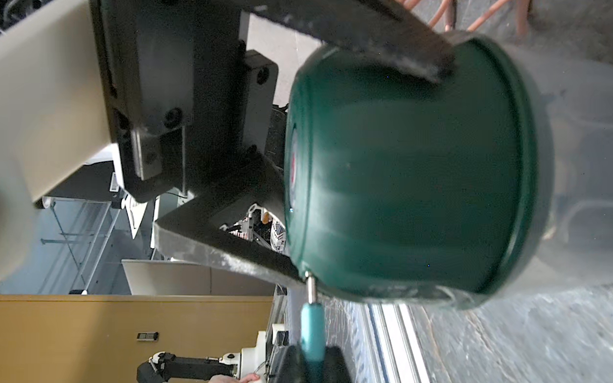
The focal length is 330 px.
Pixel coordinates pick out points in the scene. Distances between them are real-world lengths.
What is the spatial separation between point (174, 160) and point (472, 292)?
122 millimetres

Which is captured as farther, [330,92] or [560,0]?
[560,0]

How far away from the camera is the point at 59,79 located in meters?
0.10

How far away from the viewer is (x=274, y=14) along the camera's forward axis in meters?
0.07

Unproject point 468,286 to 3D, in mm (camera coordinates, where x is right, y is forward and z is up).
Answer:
(44, 89, -24)

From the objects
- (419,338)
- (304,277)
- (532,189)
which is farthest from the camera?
(419,338)

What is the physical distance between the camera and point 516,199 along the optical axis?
0.08 m

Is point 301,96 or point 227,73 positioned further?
point 227,73

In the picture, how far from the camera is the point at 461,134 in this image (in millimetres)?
79

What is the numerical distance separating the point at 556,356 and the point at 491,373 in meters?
0.04

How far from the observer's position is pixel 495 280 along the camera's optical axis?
8.8 centimetres

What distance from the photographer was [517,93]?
0.08m

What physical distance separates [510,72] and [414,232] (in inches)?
1.81

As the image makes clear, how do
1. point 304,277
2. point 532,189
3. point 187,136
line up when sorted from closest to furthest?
point 532,189 → point 304,277 → point 187,136

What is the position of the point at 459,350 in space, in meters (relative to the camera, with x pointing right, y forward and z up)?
(0.092, 0.197, -0.088)

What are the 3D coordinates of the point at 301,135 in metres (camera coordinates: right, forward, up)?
(-0.001, 0.087, 0.014)

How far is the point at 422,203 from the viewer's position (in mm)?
80

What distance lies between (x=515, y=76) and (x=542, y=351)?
121mm

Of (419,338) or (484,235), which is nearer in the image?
(484,235)

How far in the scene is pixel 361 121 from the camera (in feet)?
0.26

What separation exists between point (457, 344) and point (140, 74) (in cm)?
20.9

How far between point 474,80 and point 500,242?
3.9 centimetres

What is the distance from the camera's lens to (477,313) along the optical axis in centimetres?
18.3
